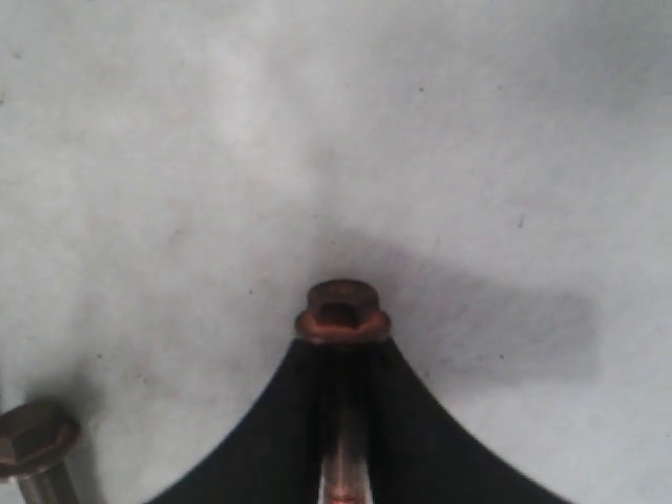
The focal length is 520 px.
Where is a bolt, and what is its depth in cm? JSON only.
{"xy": [341, 315], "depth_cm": 10.4}
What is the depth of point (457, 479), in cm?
6.4
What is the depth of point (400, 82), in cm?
11.0
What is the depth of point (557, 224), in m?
0.115
